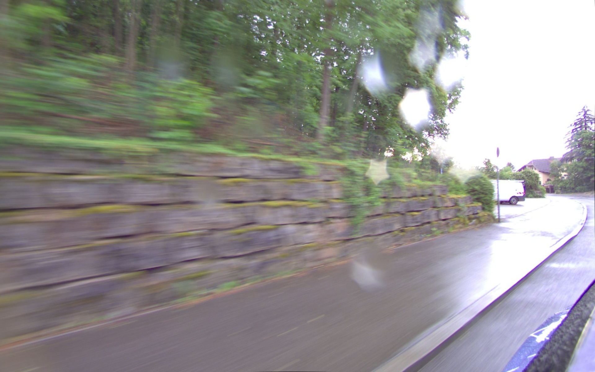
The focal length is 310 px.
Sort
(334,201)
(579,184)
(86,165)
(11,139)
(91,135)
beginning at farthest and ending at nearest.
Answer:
(579,184) > (334,201) > (91,135) > (86,165) > (11,139)

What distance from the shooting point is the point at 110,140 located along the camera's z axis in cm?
393

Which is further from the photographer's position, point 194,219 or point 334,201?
point 334,201

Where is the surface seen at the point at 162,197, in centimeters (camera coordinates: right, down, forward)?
(-164, 17, 385)

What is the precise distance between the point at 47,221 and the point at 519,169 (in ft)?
250

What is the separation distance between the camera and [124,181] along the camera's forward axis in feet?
11.8

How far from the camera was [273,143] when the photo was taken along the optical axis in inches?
256

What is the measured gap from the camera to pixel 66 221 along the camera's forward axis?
3.09 metres

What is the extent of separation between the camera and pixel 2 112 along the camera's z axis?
362cm

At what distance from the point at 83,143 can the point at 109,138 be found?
0.70 meters

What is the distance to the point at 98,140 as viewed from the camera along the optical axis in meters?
4.02

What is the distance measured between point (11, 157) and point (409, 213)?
294 inches

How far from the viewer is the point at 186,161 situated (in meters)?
4.19

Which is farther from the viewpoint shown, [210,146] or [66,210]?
[210,146]

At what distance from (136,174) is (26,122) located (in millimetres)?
1314

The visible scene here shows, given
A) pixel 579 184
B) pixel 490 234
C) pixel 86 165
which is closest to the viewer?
pixel 86 165

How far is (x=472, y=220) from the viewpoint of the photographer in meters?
10.7

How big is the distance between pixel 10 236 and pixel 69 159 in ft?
2.90

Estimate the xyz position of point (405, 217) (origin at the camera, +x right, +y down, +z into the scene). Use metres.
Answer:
(2.82, 0.86, 7.74)

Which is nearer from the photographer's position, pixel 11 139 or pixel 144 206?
pixel 11 139

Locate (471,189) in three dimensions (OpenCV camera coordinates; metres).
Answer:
(6.80, 0.28, 11.76)

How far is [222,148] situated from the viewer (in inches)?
195

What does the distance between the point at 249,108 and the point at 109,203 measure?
2800 millimetres
